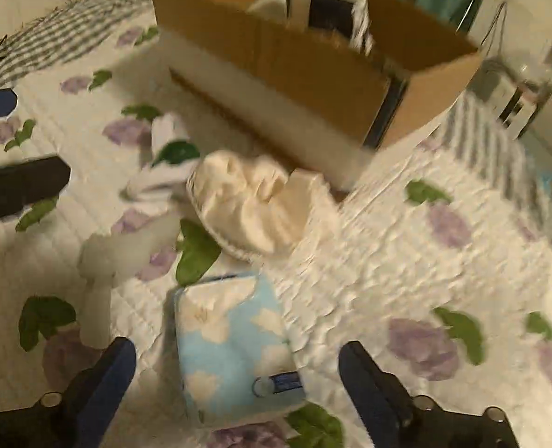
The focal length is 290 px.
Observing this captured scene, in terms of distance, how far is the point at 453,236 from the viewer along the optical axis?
201 mm

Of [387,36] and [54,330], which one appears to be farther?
[387,36]

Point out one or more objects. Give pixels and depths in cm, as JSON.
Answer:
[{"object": "cloud-print pack", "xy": [234, 346], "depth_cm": 12.0}]

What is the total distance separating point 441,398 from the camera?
10.7 cm

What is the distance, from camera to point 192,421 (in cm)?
9.7

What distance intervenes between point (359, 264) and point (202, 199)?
0.11 m

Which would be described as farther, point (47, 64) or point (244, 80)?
point (47, 64)

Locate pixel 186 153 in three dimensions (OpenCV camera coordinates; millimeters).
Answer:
(-57, -48, 180)

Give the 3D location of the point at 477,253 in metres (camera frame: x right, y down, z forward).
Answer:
(0.168, 0.017, 0.194)

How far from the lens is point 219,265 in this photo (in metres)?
0.17

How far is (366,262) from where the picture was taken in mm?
185

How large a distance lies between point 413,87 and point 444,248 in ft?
0.43

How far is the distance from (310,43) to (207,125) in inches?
5.45

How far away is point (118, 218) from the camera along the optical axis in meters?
0.17

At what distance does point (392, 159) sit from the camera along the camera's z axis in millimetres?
190

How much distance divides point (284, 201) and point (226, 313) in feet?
0.23

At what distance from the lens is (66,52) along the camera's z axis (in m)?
0.28

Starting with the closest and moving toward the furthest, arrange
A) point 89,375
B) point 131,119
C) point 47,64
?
point 89,375 → point 131,119 → point 47,64
